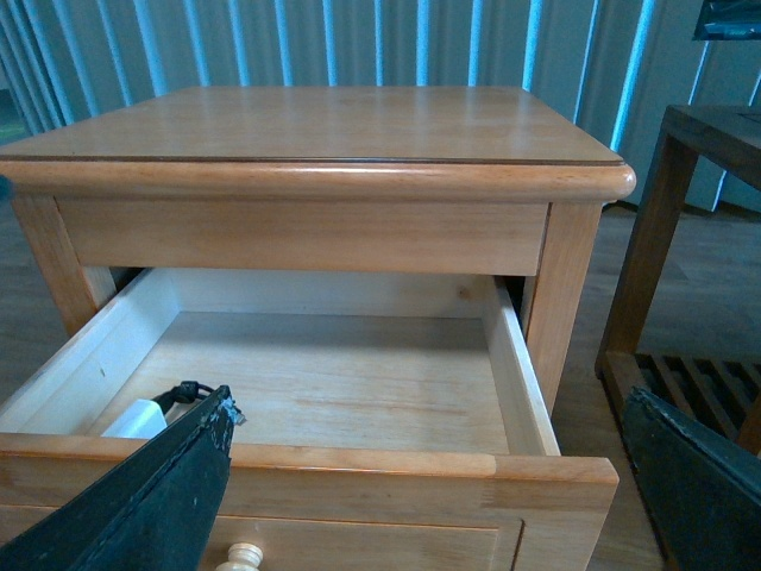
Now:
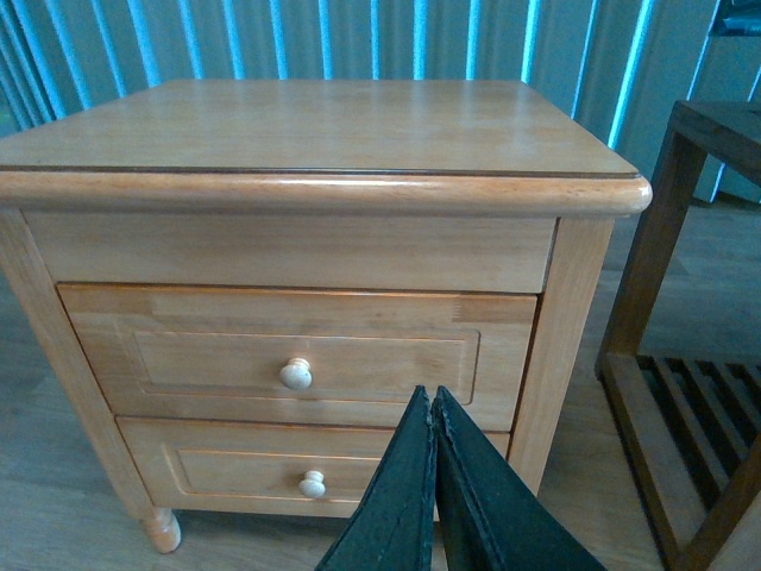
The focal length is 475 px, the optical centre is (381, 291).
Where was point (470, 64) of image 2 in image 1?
[472, 75]
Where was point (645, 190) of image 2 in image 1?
[629, 176]
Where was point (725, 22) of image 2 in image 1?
[706, 26]
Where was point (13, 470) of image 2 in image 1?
hidden
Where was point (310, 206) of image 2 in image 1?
[321, 192]
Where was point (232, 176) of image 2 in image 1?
[250, 165]
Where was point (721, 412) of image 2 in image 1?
[717, 406]
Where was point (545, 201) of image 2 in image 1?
[537, 187]
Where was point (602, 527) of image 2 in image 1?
hidden
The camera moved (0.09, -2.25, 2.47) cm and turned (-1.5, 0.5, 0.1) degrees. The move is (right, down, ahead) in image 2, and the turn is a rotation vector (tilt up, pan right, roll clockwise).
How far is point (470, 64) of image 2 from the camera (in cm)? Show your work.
Match in image 1: (472, 75)
Lens distortion: small
With the camera's turn undone = (472, 75) rotated by (1.5, -0.5, -0.1) degrees = (468, 60)
Disparity in y = 60 - 64 = -4 px, too small to triangulate
Depth: about 135.7 cm
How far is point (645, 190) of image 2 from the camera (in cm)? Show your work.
Match in image 1: (629, 176)
Lens distortion: small
With the camera's turn undone = (629, 176) rotated by (1.5, -0.5, -0.1) degrees = (625, 163)
Disparity in y = 163 - 190 = -27 px
Pixels from centre = 163 - 291 = -128 px
Depth = (focal length * move down - pixels from centre * move ahead) / disparity = (475 * (-2.25) - (-128) * 2.47) / (-27) = (-1068.75 - (-316.16)) / (-27) = -752.59 / (-27) = 27.9 cm
